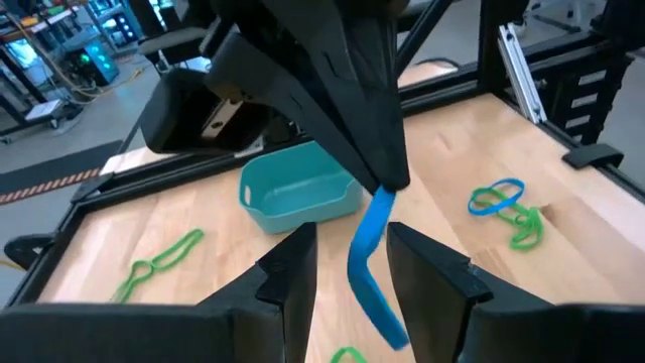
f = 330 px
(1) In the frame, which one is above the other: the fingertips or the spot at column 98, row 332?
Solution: the fingertips
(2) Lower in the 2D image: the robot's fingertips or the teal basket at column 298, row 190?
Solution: the robot's fingertips
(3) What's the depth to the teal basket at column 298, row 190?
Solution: 46.9 centimeters
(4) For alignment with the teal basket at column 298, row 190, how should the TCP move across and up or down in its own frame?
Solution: 4.9 centimeters to the left, 11.1 centimeters down
